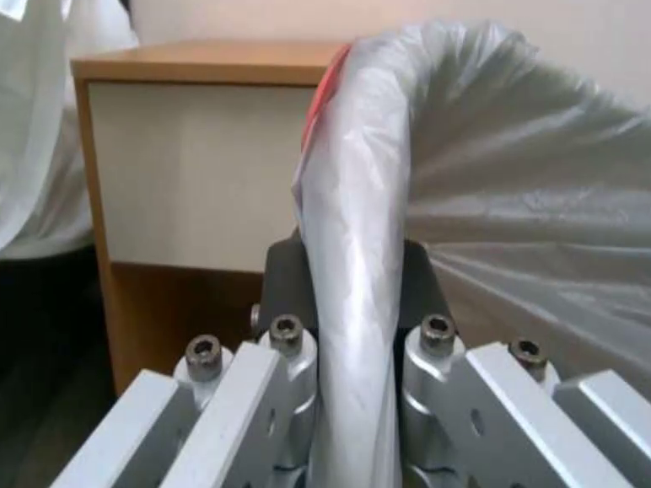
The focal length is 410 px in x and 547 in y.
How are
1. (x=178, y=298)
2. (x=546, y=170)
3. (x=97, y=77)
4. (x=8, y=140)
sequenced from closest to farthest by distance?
1. (x=546, y=170)
2. (x=8, y=140)
3. (x=97, y=77)
4. (x=178, y=298)

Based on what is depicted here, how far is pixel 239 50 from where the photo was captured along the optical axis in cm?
48.9

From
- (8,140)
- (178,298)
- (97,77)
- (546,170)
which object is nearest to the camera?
(546,170)

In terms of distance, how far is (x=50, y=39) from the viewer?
25.9 cm

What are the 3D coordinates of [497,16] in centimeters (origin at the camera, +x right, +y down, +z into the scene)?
(26.6, -26.5, 64.3)

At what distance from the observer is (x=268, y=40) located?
66.7cm

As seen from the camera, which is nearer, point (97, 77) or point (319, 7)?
point (97, 77)

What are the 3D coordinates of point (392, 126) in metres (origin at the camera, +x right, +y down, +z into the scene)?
(0.018, -0.023, 0.109)

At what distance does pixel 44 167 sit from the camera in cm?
29.3

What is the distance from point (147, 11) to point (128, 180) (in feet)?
1.202

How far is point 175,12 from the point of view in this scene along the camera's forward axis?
0.663m

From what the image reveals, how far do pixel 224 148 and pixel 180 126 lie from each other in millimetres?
45

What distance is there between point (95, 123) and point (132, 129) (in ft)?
0.129

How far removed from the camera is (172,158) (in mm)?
399

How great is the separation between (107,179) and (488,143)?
390 millimetres

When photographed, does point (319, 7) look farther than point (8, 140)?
Yes

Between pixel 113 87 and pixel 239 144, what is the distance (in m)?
0.129

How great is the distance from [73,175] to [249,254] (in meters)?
0.216

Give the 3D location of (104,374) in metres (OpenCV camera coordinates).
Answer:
(-0.375, 0.166, 0.682)

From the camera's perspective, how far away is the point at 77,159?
44.1 cm

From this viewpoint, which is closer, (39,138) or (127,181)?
(39,138)

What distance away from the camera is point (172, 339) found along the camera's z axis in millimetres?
609

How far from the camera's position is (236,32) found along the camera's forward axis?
66.9 cm
